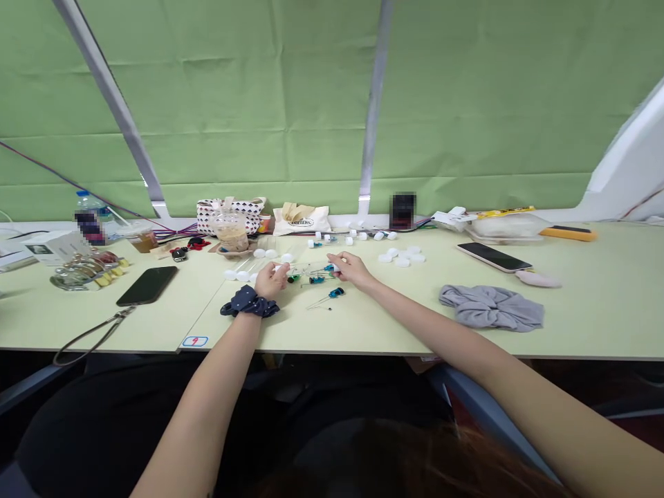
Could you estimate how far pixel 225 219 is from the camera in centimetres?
54.1

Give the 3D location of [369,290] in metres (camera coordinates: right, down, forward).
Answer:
(0.065, 0.098, 0.402)

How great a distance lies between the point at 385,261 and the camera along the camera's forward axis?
24.09 inches

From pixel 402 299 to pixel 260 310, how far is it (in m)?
0.240

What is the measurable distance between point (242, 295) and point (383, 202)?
2.055 feet

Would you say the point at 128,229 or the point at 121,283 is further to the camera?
the point at 128,229

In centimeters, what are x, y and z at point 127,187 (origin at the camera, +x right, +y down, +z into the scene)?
(-68.9, -27.6, 67.0)

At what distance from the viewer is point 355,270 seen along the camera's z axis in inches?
17.03

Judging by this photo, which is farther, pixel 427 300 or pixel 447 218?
pixel 447 218

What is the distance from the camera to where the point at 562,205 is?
866mm

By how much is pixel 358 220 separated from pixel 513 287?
474mm

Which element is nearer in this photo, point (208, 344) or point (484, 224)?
point (208, 344)

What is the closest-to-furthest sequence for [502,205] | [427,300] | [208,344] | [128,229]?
[208,344] → [427,300] → [128,229] → [502,205]

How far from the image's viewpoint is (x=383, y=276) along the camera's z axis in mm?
561

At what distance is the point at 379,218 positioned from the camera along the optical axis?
31.73 inches

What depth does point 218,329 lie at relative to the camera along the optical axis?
379 mm

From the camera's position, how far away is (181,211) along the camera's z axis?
756mm

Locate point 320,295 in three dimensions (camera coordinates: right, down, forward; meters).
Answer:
(-0.027, 0.132, 0.474)

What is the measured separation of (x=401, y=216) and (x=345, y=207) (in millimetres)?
204

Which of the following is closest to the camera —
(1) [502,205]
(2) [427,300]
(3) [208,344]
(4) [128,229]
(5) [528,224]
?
(3) [208,344]

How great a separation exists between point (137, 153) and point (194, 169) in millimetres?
209

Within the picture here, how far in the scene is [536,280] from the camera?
1.790ft

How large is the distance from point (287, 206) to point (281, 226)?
95mm
